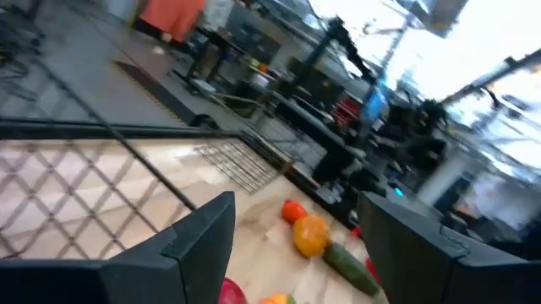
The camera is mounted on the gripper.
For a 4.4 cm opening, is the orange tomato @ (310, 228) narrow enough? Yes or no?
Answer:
no
